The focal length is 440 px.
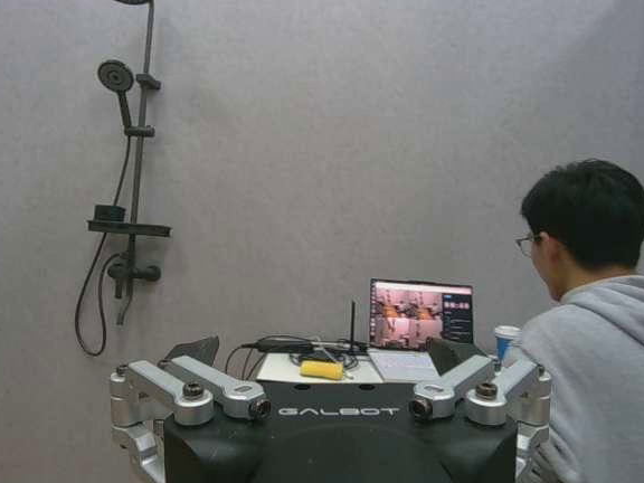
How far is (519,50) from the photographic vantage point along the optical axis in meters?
1.653

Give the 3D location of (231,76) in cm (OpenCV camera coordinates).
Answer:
(-34.3, -62.8, 165.1)

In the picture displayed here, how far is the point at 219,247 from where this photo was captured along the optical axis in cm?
164.5

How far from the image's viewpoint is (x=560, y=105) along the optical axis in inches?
65.03

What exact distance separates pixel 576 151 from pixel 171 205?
152.5cm

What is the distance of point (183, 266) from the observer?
164.3 centimetres

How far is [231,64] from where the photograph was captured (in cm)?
165.2

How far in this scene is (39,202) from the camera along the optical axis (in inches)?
64.71

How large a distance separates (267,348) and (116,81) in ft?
3.402

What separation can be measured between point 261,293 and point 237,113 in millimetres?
689

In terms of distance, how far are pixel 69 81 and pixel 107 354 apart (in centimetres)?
107.5

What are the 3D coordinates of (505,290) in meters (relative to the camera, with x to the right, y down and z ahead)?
(0.680, 0.181, 1.646)

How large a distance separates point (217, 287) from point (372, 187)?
27.44 inches

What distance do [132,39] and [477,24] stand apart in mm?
1314

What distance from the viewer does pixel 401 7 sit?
5.426ft

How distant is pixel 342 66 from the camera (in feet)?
5.418

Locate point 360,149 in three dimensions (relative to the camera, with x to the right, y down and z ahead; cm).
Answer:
(14.3, -34.6, 164.9)

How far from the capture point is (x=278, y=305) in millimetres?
1643
